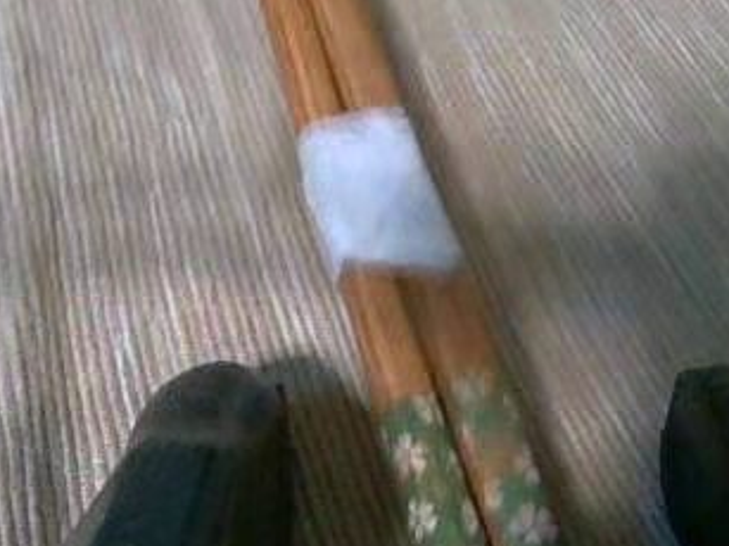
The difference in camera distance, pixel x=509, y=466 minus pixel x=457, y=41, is -4.4 centimeters.
